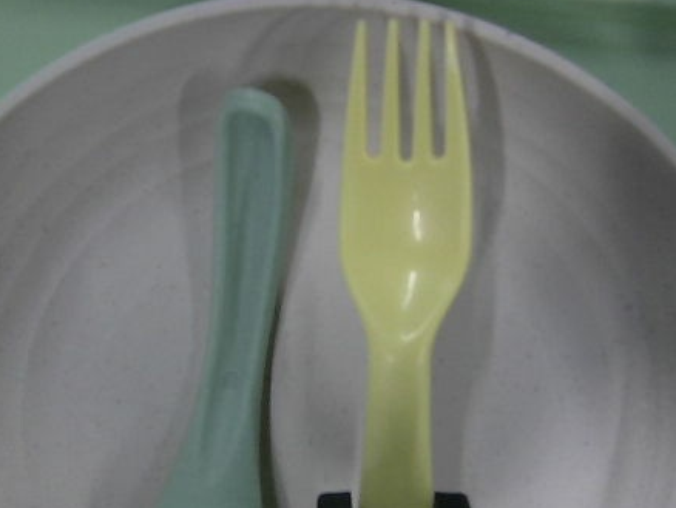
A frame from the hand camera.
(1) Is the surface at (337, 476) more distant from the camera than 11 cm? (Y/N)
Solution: Y
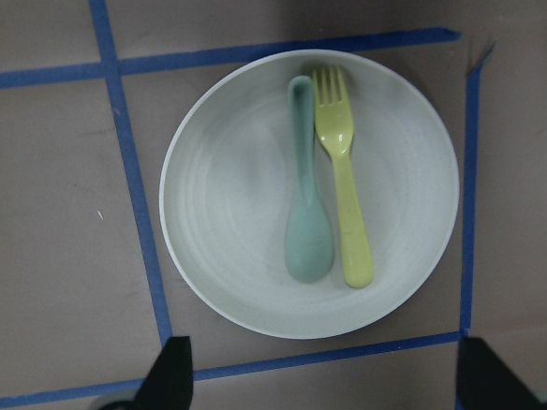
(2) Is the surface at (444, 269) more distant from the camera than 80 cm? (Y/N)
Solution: N
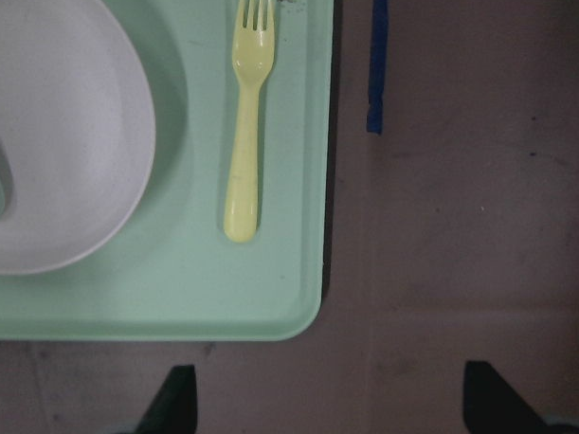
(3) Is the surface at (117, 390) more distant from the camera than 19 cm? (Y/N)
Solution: Y
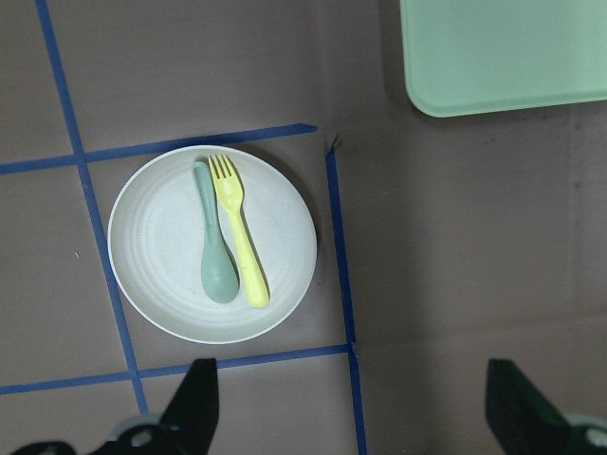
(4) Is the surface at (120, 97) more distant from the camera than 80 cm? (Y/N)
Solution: N
